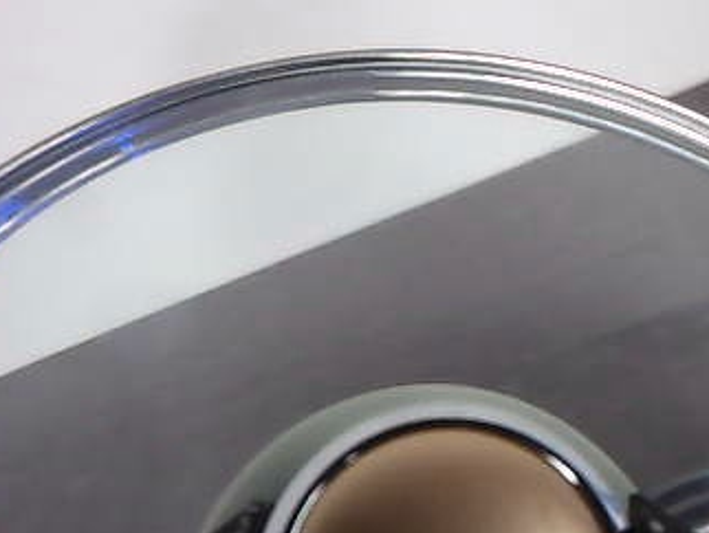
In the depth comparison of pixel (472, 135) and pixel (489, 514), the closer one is pixel (489, 514).
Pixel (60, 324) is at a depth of 0.810 m.
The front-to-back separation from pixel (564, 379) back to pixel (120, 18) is 0.113 m.
